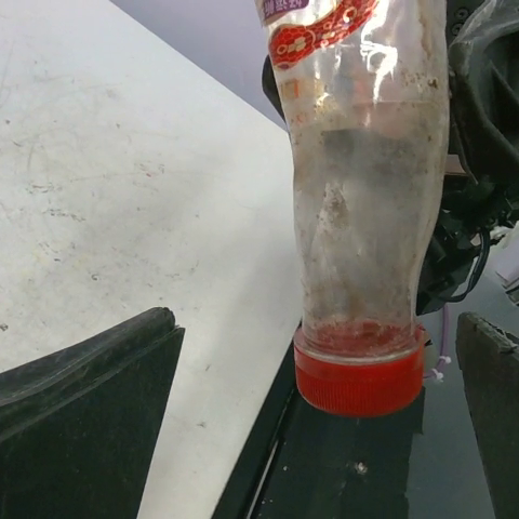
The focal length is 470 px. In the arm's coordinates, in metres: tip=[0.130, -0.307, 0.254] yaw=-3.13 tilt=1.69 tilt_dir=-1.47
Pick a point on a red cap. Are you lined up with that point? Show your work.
Red cap: pixel (357, 378)
Spot straight below the gripper: (314, 318)
Error right in the picture ≈ 0.007 m
Error up in the picture ≈ -0.027 m
Picture right, in the arm's axes = (cos(yaw), sin(yaw)) = (cos(-3.13), sin(-3.13)) = (-1.000, -0.012)
Picture up, in the arm's axes = (-sin(yaw), cos(yaw)) = (0.012, -1.000)
Move = error right · picture right + error up · picture up = 0.007 · (-1.000, -0.012) + (-0.027) · (0.012, -1.000) = (-0.007, 0.027) m
New position = tip + move = (0.130, -0.307) + (-0.007, 0.027) = (0.123, -0.280) m
Distance to move = √((-0.007)² + 0.027²) = 0.028 m
Lined up (within 0.02 m)? 0.028 ≥ 0.02, so no
